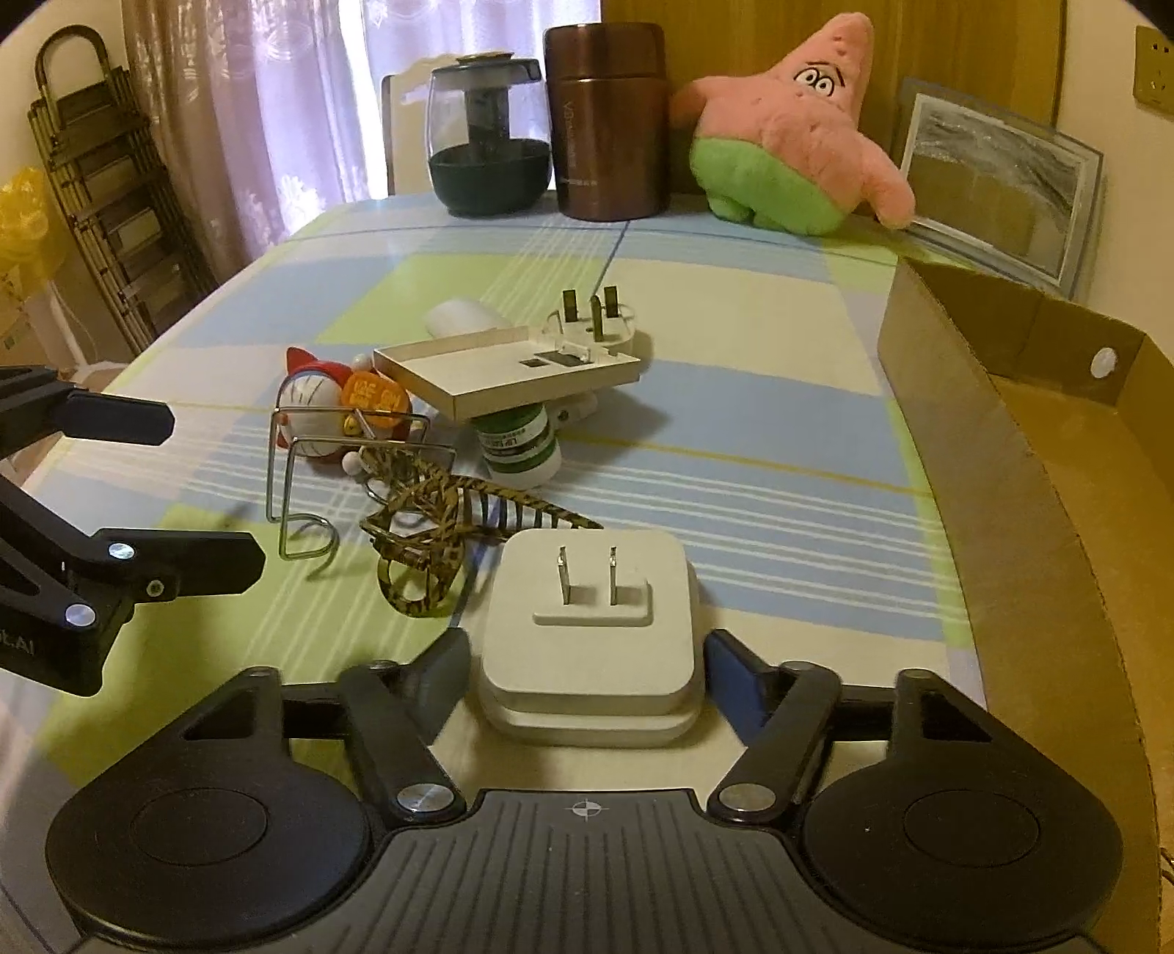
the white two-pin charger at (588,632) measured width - 59 mm
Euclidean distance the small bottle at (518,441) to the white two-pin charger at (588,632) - 94 mm
